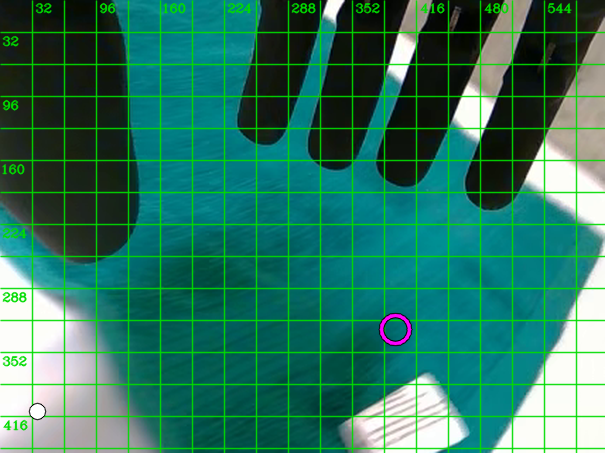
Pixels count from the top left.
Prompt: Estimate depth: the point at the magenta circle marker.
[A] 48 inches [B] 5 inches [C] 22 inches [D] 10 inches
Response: D

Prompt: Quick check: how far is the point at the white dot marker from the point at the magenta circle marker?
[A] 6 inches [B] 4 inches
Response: A

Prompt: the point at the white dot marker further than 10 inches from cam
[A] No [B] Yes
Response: A

